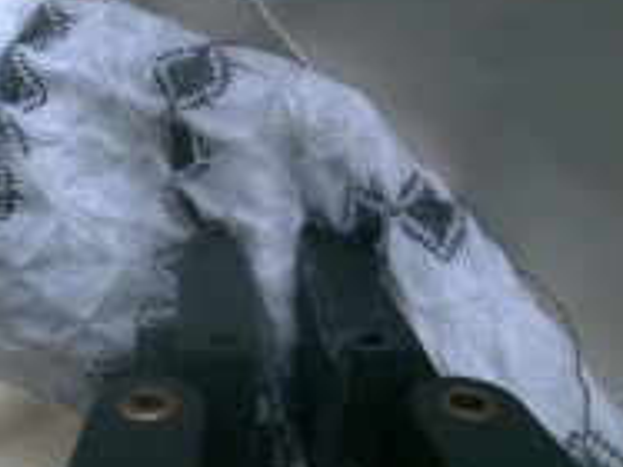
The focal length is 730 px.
Is the separation between pixel [204, 395] and the camera under 30 millimetres? Reply YES or NO.
NO

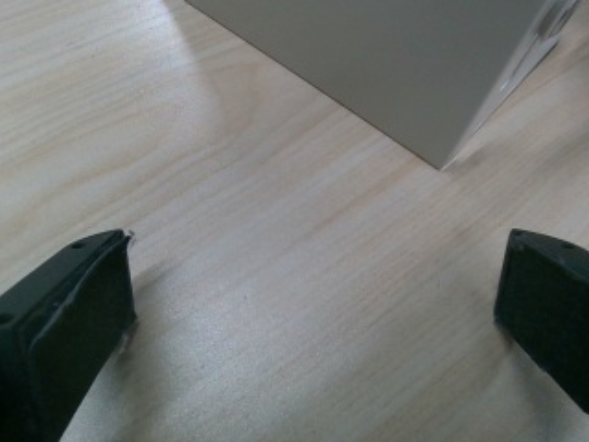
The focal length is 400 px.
Is the separation between pixel [473, 280] and the camera under 70 millimetres? Reply YES or NO.
NO

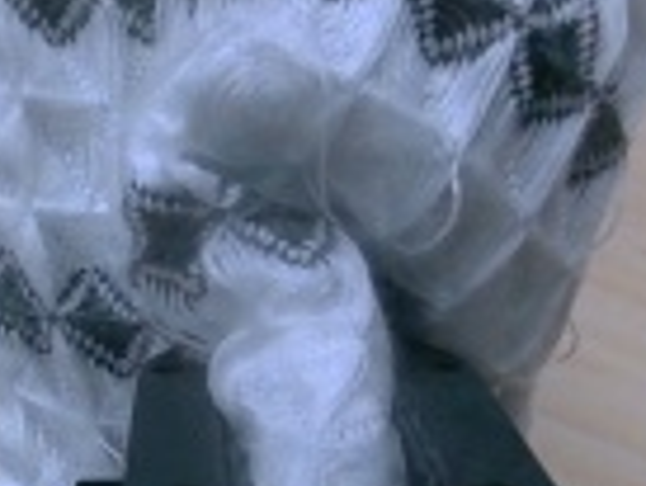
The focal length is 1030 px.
Is the separation between pixel [58, 469] and the camera under 40 millimetres? Reply YES or NO.
NO

